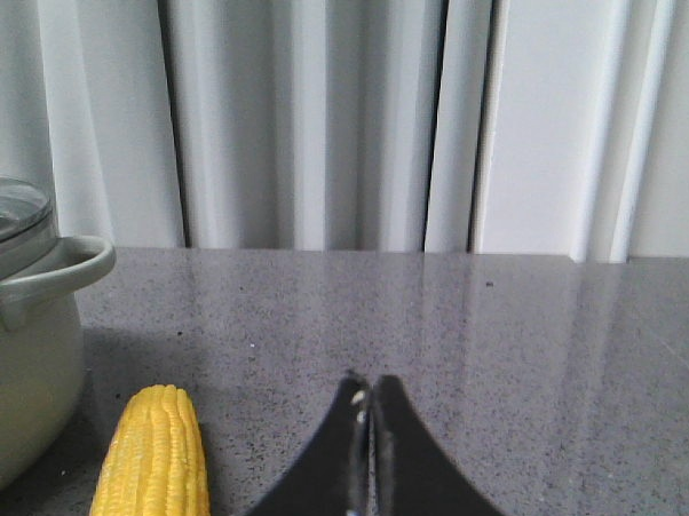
Input: Is the statement 'the corn is to the right of the gripper, as the camera sees it' true or false?
Output: False
Input: A person stands in front of the camera, facing it. Which of their hands, right or left, is nearer to the pot located at (44, 266)?
Output: Right
Input: If you kept only the pixel columns with index above width / 2, would the part of the pot located at (44, 266) still be visible?
Output: No
